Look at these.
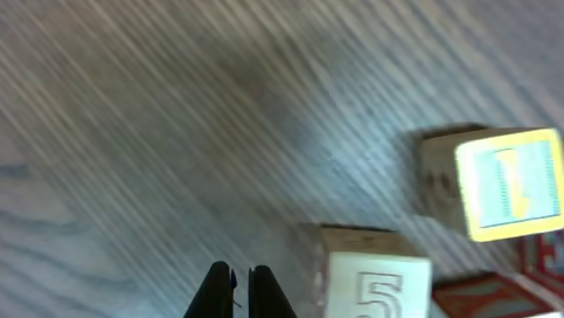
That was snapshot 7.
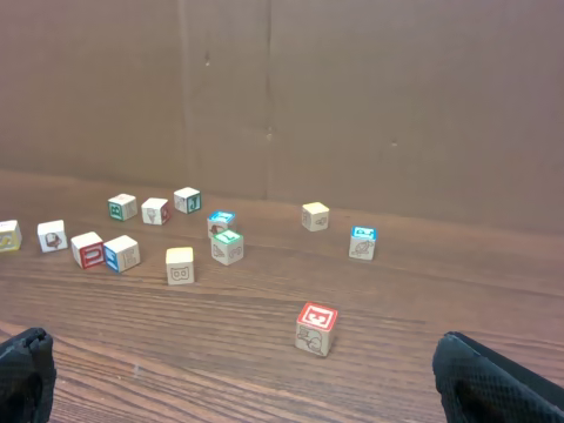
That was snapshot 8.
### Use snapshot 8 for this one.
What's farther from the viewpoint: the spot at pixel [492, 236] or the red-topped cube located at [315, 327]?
The spot at pixel [492, 236].

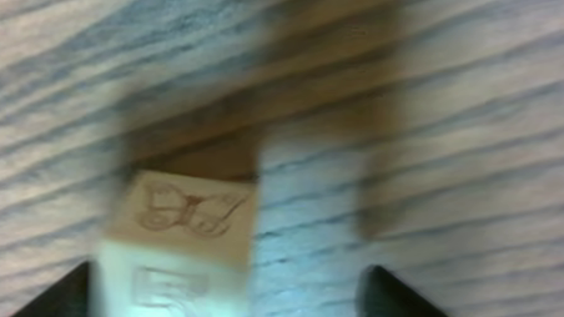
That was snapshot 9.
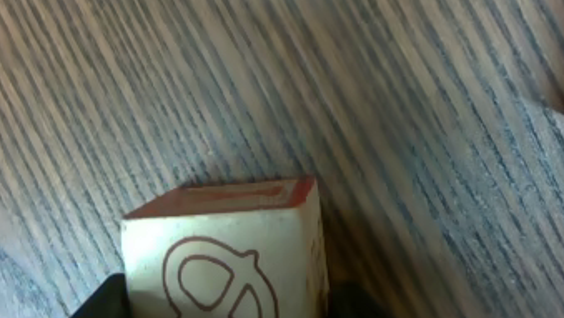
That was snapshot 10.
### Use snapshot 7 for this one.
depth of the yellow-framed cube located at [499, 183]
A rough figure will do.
Approximately 116 millimeters.

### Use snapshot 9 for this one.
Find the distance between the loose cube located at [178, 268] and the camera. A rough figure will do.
Approximately 78 millimeters.

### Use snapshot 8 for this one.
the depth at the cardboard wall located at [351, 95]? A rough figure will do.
Approximately 562 millimeters.

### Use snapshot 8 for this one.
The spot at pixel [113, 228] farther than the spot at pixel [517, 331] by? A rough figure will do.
Approximately 158 millimeters.

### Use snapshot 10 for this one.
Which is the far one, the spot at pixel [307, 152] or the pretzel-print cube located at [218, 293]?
The spot at pixel [307, 152].

